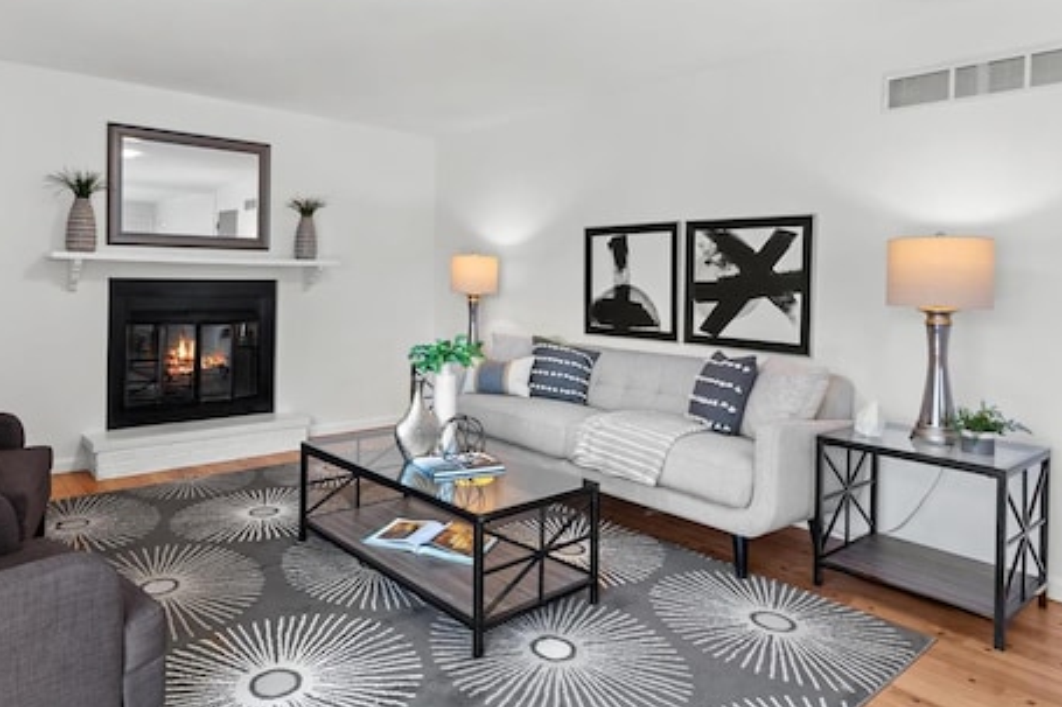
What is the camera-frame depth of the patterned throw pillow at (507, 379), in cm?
457.0
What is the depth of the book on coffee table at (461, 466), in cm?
298.0
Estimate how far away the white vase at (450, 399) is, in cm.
320.5
